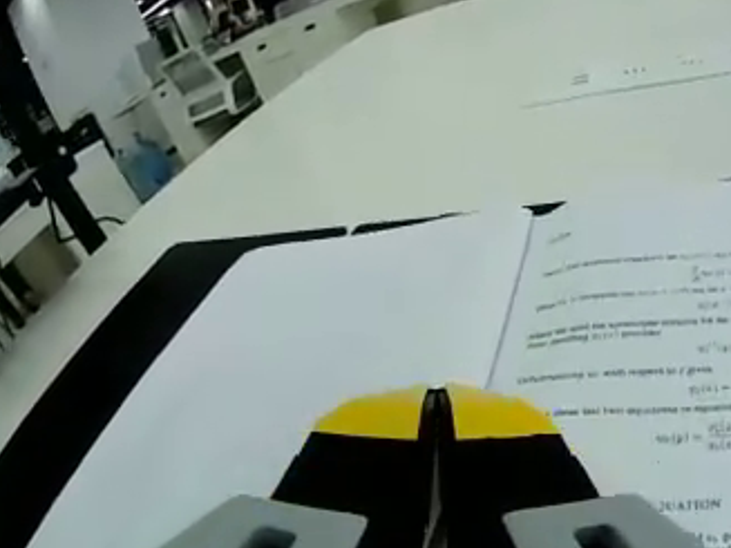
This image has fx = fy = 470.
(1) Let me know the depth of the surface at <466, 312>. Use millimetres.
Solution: 164mm
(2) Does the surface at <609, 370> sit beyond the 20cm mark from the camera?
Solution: No
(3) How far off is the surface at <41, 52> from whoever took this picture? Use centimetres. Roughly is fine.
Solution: 345cm
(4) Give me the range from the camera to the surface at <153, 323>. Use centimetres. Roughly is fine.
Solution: 28cm
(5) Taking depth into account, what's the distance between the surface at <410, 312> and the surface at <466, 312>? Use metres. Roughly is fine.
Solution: 0.02m
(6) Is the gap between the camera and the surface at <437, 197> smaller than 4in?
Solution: No
